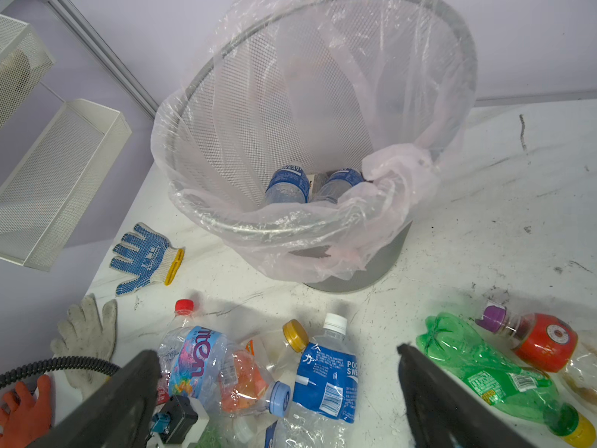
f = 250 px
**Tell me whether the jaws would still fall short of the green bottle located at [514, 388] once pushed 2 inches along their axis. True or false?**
True.

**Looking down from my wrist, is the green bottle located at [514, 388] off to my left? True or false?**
False.

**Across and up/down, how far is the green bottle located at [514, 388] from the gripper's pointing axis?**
Right 9.8 inches; down 6.9 inches.

